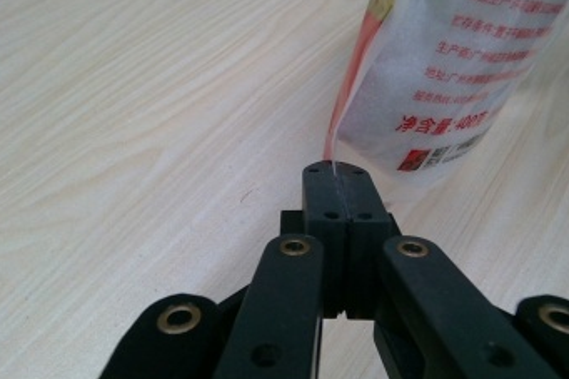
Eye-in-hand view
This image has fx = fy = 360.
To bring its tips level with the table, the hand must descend 0.067 metres.
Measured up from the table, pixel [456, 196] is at 0.000 metres.
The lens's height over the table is 0.167 metres.
